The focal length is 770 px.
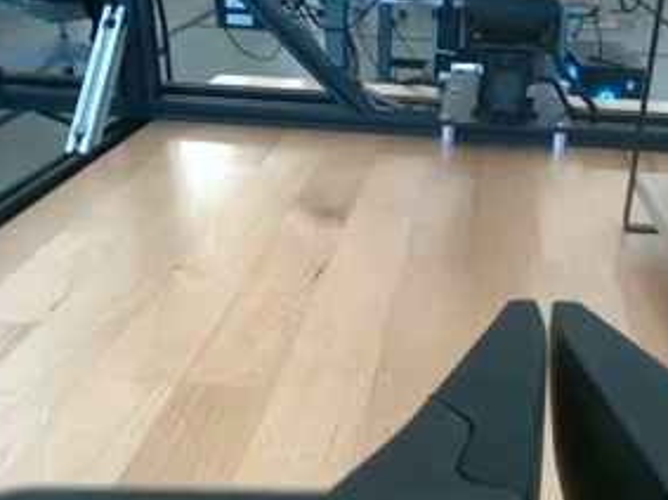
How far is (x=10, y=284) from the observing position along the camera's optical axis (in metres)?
0.50

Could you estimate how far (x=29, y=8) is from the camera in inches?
33.29

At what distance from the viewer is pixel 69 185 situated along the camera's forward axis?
621mm

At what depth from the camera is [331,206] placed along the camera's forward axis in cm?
57.8

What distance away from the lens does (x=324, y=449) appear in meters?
0.35

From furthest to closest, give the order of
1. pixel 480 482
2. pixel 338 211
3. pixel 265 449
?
1. pixel 338 211
2. pixel 265 449
3. pixel 480 482

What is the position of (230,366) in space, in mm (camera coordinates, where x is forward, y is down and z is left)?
(412, 60, 51)

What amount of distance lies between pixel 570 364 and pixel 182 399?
0.32 meters

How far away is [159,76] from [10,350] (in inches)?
16.48

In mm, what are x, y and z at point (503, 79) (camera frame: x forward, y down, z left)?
(678, -156, -155)

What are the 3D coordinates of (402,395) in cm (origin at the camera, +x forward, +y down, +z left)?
(38.3, 7.2, -3.5)

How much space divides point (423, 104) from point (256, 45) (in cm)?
22.8

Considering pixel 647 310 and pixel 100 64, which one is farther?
pixel 100 64

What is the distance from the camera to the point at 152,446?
14.23 inches

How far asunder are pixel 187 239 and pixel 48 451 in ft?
0.67

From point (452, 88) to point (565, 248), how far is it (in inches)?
9.60

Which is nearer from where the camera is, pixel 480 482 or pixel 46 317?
pixel 480 482

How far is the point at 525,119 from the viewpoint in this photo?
69.6 centimetres

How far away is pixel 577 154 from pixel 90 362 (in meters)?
0.43

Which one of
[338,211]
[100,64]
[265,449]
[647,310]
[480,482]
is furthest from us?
[100,64]

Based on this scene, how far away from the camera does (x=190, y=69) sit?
860 millimetres

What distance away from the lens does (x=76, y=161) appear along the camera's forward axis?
0.68m

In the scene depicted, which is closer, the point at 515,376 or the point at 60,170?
the point at 515,376
